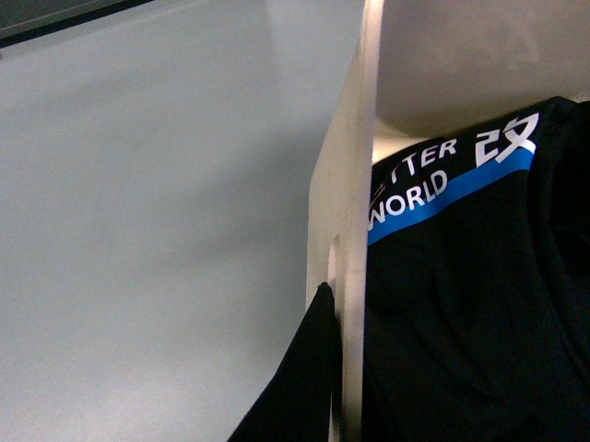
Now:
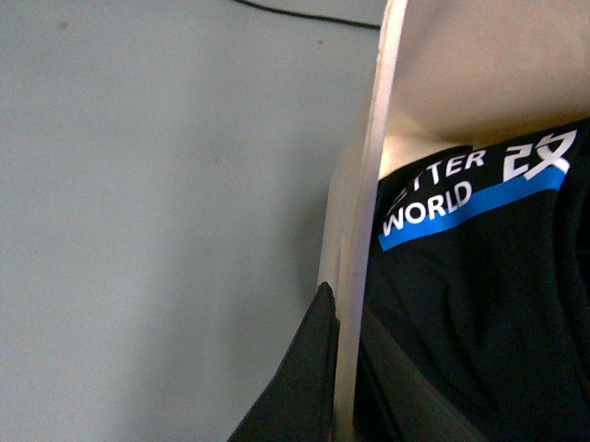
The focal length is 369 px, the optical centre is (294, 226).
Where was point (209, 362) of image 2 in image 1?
[209, 277]
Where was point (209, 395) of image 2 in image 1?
[212, 306]
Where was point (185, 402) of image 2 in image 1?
[190, 313]
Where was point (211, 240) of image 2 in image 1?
[199, 164]
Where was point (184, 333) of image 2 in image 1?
[183, 253]
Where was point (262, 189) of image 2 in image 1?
[245, 109]
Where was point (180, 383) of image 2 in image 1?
[183, 297]
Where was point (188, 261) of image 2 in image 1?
[179, 186]
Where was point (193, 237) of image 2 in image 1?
[181, 162]
